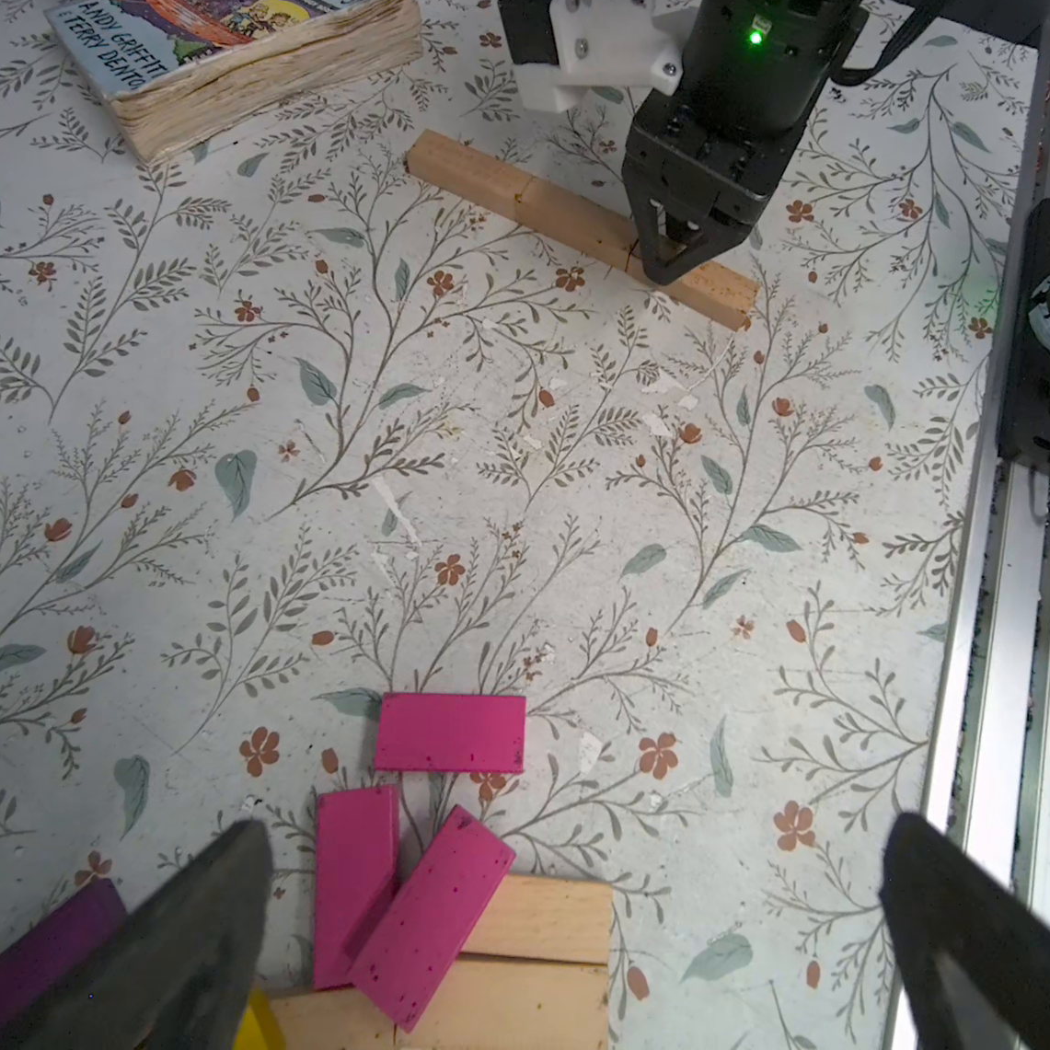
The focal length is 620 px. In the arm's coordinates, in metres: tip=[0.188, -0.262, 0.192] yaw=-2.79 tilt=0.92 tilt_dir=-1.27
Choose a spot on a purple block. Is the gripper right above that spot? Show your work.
Purple block: at (49, 951)
Where the gripper would land: (546, 825)
Offset right in the picture ~ -0.173 m
Offset up in the picture ~ -0.037 m
Picture right, in the arm's axes = (cos(yaw), sin(yaw)) = (cos(-2.79), sin(-2.79)) = (-0.939, -0.344)
Picture up, in the arm's axes = (-sin(yaw), cos(yaw)) = (0.344, -0.939)
Move = offset right * picture right + offset up * picture up = -0.173 * (-0.939, -0.344) + (-0.037) * (0.344, -0.939) = (0.150, 0.094) m
Target = tip + move = (0.188, -0.262) + (0.150, 0.094) = (0.338, -0.168) m
Distance to move = sqrt(0.150**2 + 0.094**2) = 0.177 m
Lined up (within 0.02 m)? 0.177 >= 0.02, so no
